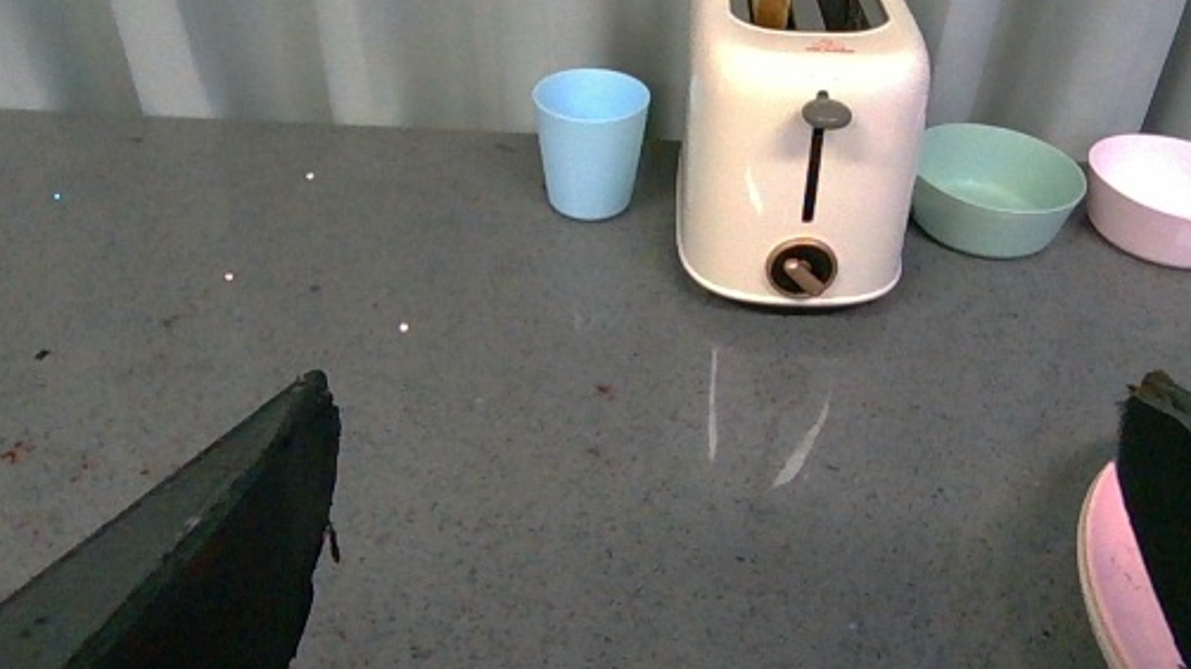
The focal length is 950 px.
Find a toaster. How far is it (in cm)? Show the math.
Position in the image: (807, 112)
Edge pixels: (687, 117), (922, 134)
Apparent size = √((922 - 687)² + (134 - 117)²) = 236 px
Physical size ≈ 12.8 cm
Distance = focal length × physical size / apparent size = 950 × 12.8 / 236 = 51.5 cm
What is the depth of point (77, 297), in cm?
57.0
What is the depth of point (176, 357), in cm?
52.6
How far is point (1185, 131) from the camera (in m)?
0.750
